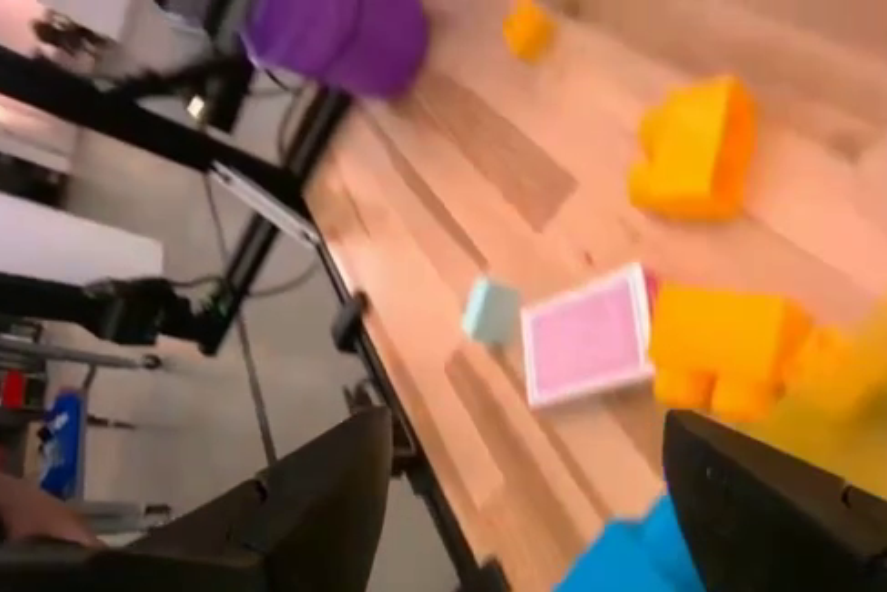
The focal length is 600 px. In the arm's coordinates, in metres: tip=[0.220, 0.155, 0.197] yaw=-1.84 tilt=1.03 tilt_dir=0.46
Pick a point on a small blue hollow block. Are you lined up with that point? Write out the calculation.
Small blue hollow block: at (492, 306)
Going straight down, the gripper lands at: (885, 489)
Gap right in the picture: about -0.205 m
Gap up in the picture: about 0.133 m
Picture right, in the arm's axes = (cos(yaw), sin(yaw)) = (cos(-1.84), sin(-1.84)) = (-0.266, -0.964)
Picture up, in the arm's axes = (-sin(yaw), cos(yaw)) = (0.964, -0.266)
Move = gap right * picture right + gap up * picture up = -0.205 * (-0.266, -0.964) + 0.133 * (0.964, -0.266) = (0.183, 0.162) m
New position = tip + move = (0.220, 0.155) + (0.183, 0.162) = (0.403, 0.317) m
Length of the move = sqrt(0.183^2 + 0.162^2) = 0.244 m
Lined up (within 0.02 m)? 0.244 >= 0.02, so no
